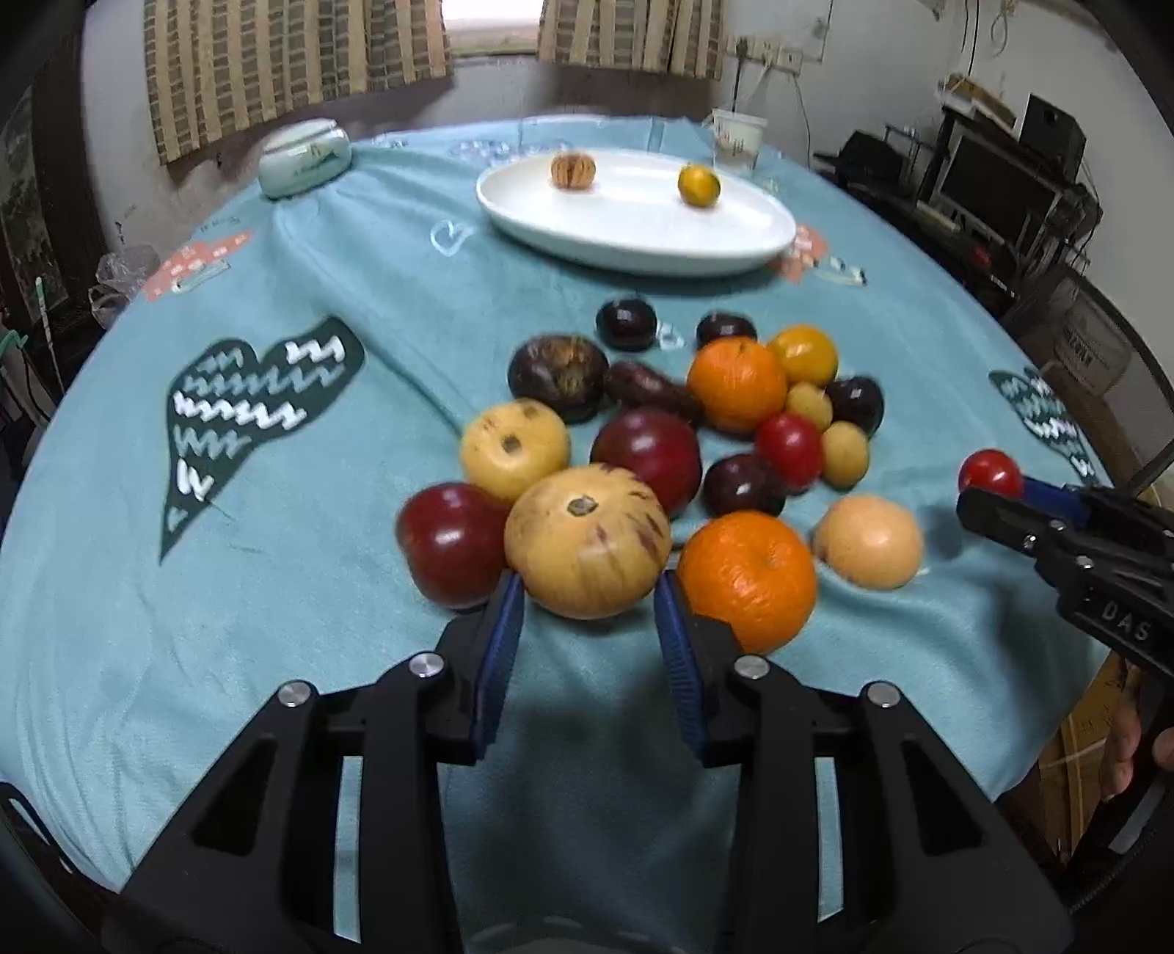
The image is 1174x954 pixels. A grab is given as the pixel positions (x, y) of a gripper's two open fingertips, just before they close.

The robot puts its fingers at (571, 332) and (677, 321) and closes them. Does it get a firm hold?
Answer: Yes

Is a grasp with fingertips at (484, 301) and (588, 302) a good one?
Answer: No

